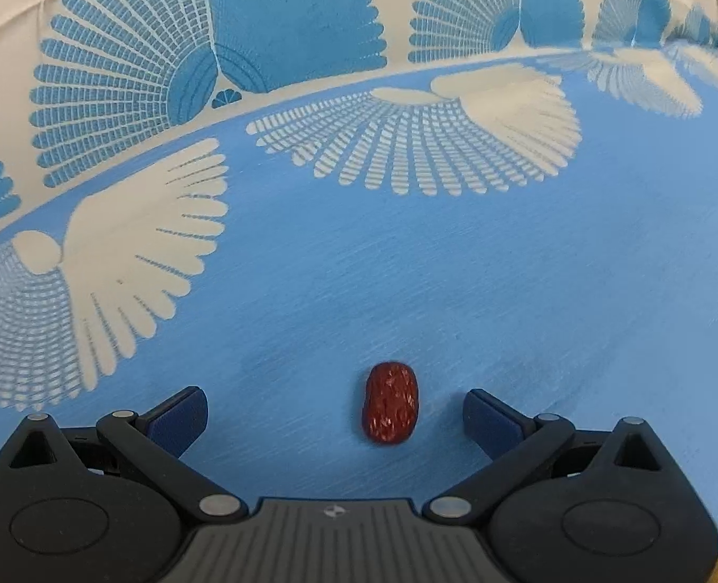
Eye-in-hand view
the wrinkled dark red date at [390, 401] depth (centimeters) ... 13.9
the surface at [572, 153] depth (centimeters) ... 23.5
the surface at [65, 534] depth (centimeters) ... 4.1
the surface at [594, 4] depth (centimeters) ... 32.2
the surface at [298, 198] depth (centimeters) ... 22.1
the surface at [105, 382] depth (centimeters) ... 16.3
